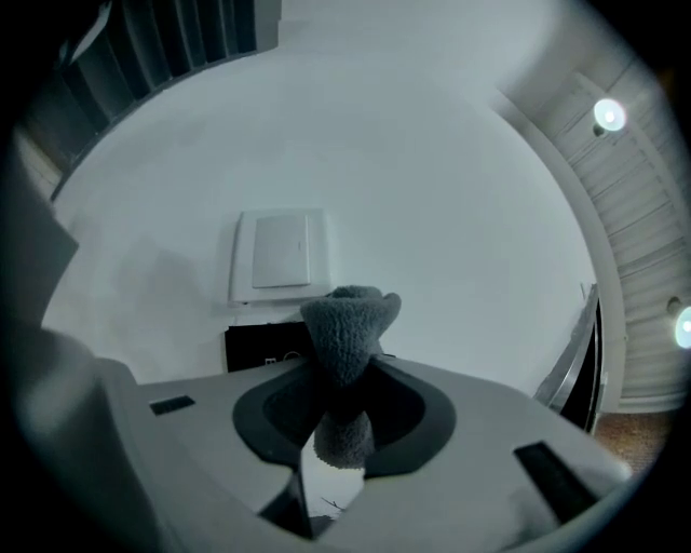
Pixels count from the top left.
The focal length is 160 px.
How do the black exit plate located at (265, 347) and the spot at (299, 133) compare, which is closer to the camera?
The black exit plate located at (265, 347)
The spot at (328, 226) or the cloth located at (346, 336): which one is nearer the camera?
The cloth located at (346, 336)
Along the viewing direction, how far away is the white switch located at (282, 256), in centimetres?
11.5 cm
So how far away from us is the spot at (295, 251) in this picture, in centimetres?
11.8 cm
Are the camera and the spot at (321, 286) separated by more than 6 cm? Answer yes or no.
Yes
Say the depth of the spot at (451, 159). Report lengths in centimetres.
20.0 cm
